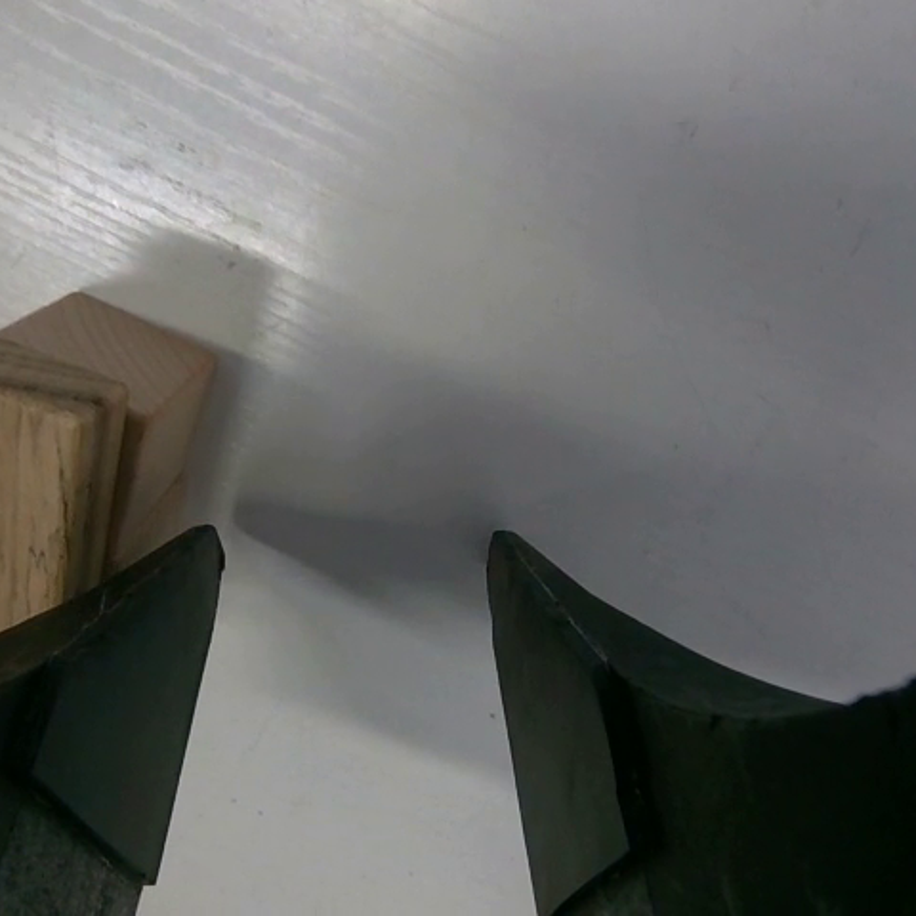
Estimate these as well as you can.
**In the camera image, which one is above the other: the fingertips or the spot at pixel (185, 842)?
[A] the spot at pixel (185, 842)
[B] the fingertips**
[B]

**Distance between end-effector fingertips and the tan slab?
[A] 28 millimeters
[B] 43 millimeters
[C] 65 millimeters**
[C]

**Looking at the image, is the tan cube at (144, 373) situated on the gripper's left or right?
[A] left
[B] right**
[A]

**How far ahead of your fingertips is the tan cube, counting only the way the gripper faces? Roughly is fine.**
9 millimeters

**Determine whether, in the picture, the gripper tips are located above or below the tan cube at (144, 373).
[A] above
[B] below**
[B]

